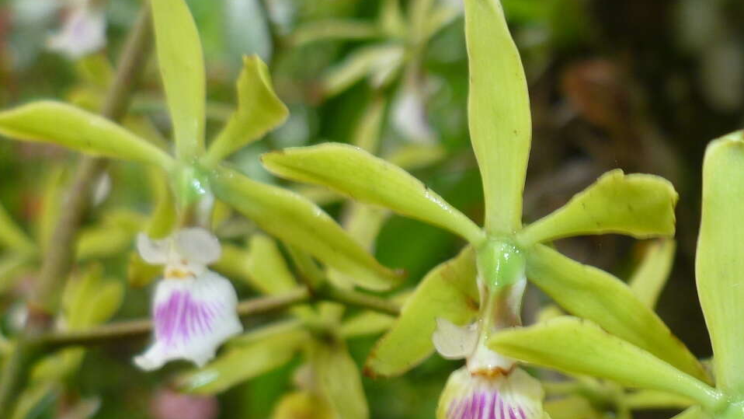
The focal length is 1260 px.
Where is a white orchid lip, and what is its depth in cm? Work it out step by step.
Location: (188, 299)
Edges: (186, 228), (192, 363)
Apparent size = √((192 - 186)² + (363 - 228)²) = 135 px
Actual size ≈ 1.2 cm
Distance = focal length × actual size / apparent size = 1260 × 1.2 / 135 = 11.2 cm
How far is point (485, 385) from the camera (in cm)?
10.3
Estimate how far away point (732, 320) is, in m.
0.099
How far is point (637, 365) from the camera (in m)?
0.098
